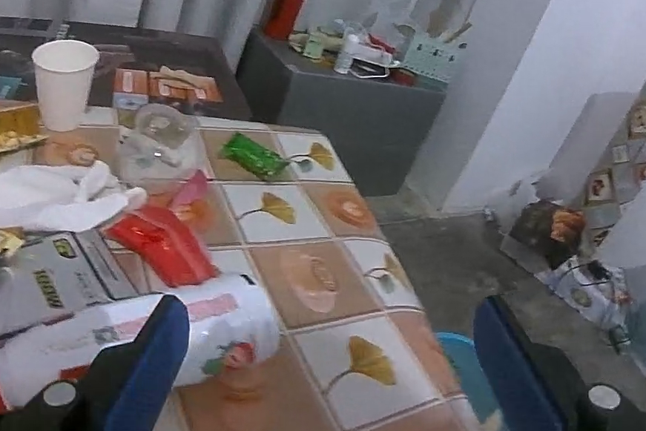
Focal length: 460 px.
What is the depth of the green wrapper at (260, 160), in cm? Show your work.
Physical size ≈ 7.4 cm
Edges: (226, 141), (281, 173)
Apparent size = √((281 - 226)² + (173 - 141)²) = 64 px
Distance = focal length · physical size / apparent size = 460 · 7.4 / 64 = 53.2 cm
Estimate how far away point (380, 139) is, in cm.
135.4
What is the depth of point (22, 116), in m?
0.43
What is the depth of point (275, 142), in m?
0.59
